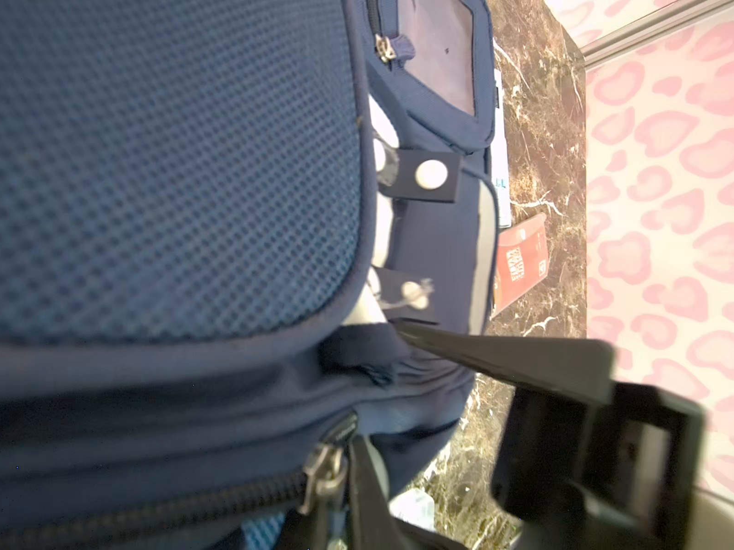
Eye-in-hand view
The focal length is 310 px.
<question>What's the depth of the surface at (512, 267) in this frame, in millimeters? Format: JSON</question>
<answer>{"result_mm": 399}</answer>
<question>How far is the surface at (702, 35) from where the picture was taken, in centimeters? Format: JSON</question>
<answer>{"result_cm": 57.6}</answer>
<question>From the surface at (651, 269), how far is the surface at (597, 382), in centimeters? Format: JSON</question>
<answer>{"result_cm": 67.1}</answer>
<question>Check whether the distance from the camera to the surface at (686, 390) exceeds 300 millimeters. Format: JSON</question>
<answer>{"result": true}</answer>
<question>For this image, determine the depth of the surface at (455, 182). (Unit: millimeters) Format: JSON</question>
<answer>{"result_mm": 149}</answer>
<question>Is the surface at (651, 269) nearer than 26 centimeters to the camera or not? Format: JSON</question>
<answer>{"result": false}</answer>
